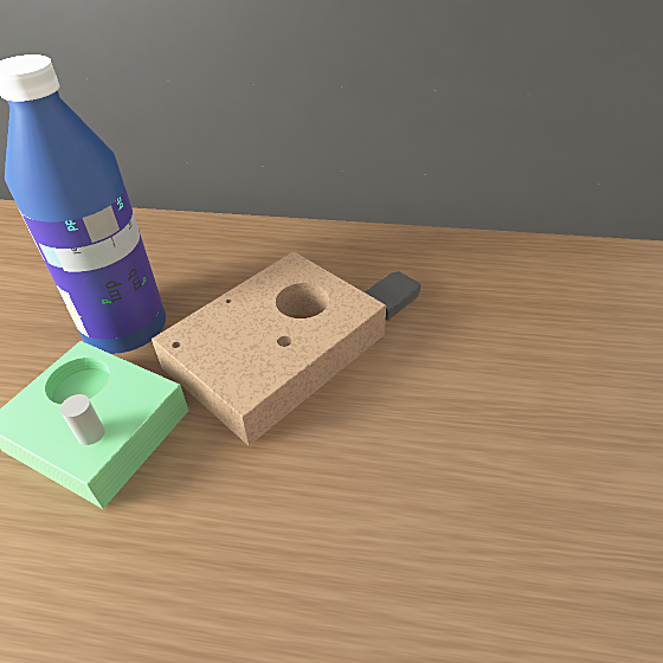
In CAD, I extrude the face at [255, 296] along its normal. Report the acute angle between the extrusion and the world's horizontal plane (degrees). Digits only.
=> 90
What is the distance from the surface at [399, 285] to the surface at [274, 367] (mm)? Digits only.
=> 135
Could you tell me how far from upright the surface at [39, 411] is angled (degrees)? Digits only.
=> 90
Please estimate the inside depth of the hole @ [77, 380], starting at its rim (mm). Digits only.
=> 12
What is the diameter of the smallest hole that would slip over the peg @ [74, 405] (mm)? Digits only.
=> 15
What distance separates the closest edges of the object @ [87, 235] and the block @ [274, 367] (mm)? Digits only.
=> 29
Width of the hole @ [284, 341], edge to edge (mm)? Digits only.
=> 10
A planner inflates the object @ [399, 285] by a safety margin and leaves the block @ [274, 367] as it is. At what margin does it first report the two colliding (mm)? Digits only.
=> 4
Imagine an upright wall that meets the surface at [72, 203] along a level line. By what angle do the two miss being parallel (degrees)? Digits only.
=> 0
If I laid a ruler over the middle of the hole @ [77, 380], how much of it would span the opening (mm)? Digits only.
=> 39
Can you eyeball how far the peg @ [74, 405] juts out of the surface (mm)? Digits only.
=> 27
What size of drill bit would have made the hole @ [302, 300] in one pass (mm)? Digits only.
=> 38
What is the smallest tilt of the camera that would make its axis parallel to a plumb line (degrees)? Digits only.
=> 45
